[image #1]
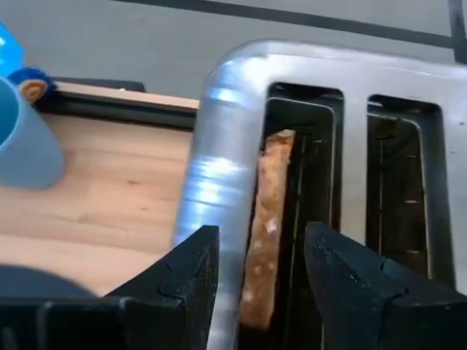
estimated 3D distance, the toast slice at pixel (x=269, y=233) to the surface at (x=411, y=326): 7.5 centimeters.
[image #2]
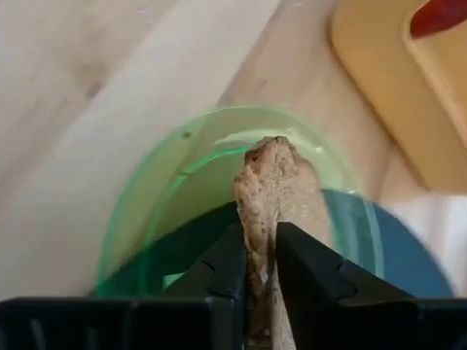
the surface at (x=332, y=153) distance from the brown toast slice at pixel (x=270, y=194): 10.5 centimeters.
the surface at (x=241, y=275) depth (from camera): 6.9 centimeters.
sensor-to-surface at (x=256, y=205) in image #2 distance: 10.3 centimeters.
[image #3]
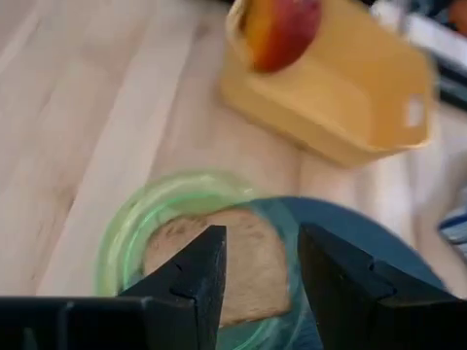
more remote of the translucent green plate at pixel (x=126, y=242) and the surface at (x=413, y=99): The surface at (x=413, y=99).
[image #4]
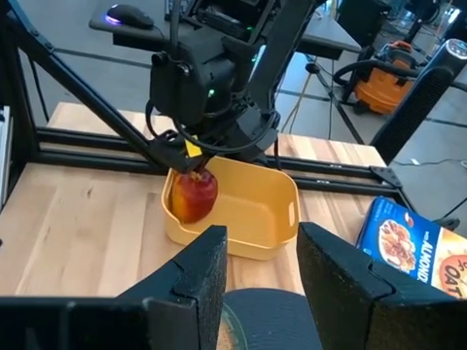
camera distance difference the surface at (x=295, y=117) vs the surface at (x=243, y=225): 206.6 centimeters.
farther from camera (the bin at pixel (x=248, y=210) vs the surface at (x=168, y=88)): The bin at pixel (x=248, y=210).
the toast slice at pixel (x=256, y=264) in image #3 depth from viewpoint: 23.9 centimeters.
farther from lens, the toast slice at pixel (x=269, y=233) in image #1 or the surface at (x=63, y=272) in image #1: The surface at (x=63, y=272) in image #1.
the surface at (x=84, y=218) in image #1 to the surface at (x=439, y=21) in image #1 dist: 193.8 centimeters.
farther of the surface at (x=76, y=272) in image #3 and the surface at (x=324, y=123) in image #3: The surface at (x=324, y=123) in image #3.
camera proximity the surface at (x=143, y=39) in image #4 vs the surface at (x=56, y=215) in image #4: The surface at (x=56, y=215) in image #4.
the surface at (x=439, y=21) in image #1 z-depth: 158.8 centimeters.
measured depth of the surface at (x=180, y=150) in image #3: 27.0 centimeters.
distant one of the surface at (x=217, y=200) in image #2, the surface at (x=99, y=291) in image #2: The surface at (x=217, y=200) in image #2.
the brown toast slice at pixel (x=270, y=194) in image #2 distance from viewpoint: 11.1 centimeters.
